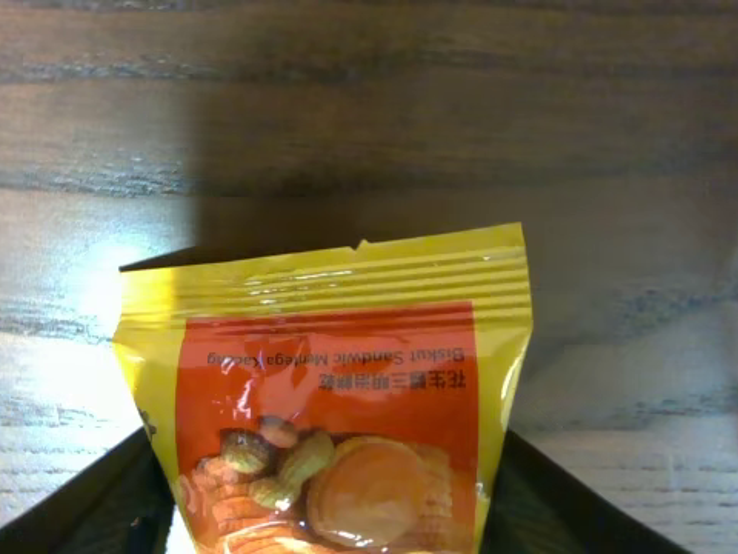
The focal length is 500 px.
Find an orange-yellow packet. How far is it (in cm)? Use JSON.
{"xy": [320, 363], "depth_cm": 6.9}
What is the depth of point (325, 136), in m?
0.079
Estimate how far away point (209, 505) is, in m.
0.074
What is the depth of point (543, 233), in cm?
8.4
